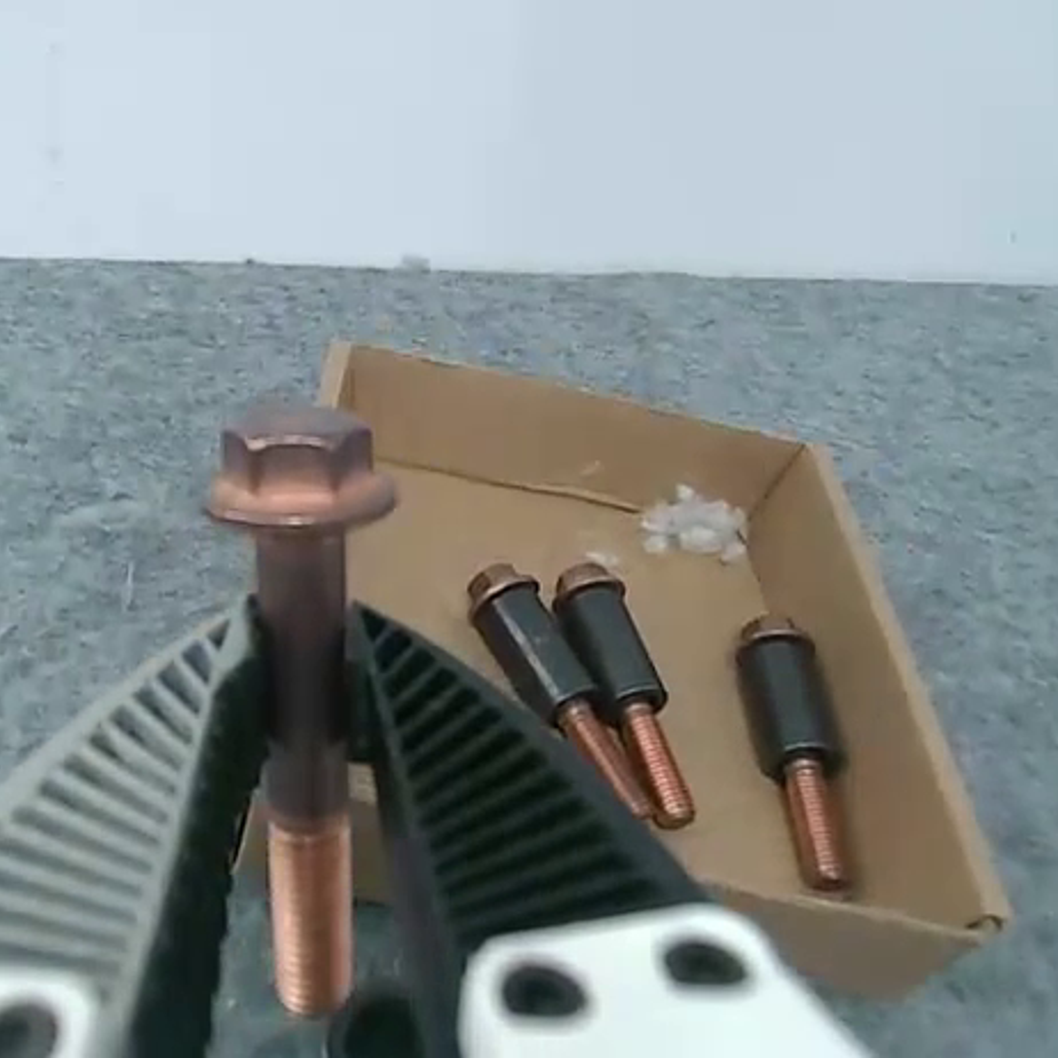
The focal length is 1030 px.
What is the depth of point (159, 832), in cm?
8.8
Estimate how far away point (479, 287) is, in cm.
43.8
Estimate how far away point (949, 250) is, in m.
0.518
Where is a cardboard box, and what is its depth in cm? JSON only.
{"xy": [523, 472], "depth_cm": 33.0}
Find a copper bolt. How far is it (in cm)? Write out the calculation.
Location: (585, 724)
Endpoints: (563, 704), (652, 815)
Span in pixels = √((652 − 563)² + (815 − 704)²) = 142 px
True span ≈ 3.2 cm
Distance from the camera = focal length × true span / span in pixels = 1030 × 3.2 / 142 = 23.2 cm
